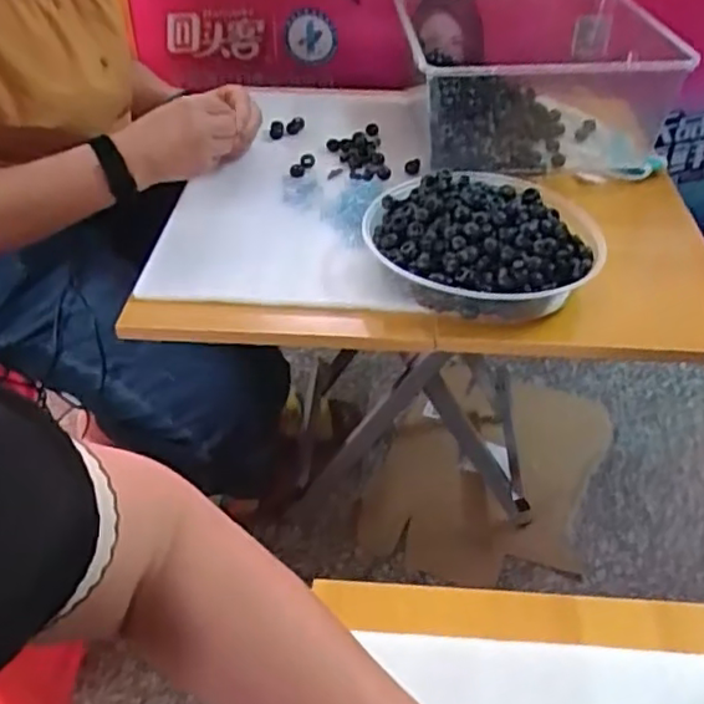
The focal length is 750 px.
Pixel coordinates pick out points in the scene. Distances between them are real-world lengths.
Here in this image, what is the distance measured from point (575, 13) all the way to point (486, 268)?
27.91 inches

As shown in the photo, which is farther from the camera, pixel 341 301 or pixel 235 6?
pixel 235 6

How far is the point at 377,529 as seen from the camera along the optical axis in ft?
3.79

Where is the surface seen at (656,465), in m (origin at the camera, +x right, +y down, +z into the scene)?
(0.503, 0.188, 1.241)

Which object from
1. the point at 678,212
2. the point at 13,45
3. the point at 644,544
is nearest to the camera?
the point at 13,45

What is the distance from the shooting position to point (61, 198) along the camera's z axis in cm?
76.2

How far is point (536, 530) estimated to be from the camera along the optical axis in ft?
3.67

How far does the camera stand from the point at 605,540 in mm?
1086

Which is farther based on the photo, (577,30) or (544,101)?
(577,30)

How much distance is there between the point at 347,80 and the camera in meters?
1.39

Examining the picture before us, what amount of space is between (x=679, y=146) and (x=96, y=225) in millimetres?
1056

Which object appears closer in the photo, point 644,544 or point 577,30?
point 644,544

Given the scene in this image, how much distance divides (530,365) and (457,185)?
73.3cm

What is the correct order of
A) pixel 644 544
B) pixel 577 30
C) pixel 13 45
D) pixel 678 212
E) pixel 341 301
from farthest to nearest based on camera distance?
1. pixel 577 30
2. pixel 644 544
3. pixel 678 212
4. pixel 13 45
5. pixel 341 301

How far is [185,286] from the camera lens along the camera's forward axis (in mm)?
772

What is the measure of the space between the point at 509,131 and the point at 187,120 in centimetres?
46.6

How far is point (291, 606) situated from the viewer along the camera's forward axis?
1.146ft

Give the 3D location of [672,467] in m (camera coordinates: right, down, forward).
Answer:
(0.523, 0.188, 1.223)

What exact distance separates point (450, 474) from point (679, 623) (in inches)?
28.62

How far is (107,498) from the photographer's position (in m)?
0.31

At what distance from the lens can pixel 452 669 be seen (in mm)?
439

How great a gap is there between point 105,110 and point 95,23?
0.15m

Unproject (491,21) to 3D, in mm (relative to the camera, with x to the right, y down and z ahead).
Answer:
(232, -548, 1244)
